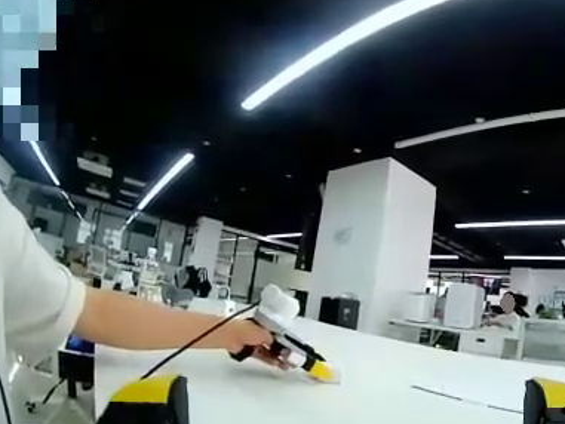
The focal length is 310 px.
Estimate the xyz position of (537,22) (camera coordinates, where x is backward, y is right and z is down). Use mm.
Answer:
(-1367, 1653, -1462)

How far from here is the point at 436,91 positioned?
97.24 inches

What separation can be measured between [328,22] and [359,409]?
2526 mm

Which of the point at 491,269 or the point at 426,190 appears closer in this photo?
the point at 426,190

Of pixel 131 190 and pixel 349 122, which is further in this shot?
pixel 131 190

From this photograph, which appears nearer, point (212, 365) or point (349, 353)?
point (212, 365)

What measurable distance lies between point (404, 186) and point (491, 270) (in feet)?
9.523

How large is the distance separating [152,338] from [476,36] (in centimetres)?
258.7

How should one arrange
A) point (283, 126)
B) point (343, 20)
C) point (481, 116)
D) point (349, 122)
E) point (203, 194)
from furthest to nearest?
1. point (203, 194)
2. point (283, 126)
3. point (349, 122)
4. point (481, 116)
5. point (343, 20)

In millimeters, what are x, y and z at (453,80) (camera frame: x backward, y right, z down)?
(-2286, 1408, -1210)

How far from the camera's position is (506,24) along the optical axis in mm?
1535

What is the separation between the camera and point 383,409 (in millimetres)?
394

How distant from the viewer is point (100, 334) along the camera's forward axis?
15.70 inches

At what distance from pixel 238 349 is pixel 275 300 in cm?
11.3

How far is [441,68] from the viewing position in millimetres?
2217

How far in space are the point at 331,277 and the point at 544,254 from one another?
4.433 metres

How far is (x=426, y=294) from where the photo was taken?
2650 millimetres

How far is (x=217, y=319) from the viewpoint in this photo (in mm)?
509

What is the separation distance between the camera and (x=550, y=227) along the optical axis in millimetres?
3938

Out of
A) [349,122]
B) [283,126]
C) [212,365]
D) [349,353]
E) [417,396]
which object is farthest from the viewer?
[283,126]

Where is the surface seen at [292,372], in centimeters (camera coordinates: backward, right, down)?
(-57.7, 0.9, 32.3)

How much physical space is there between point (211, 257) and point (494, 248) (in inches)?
218.29

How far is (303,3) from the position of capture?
202.6 centimetres
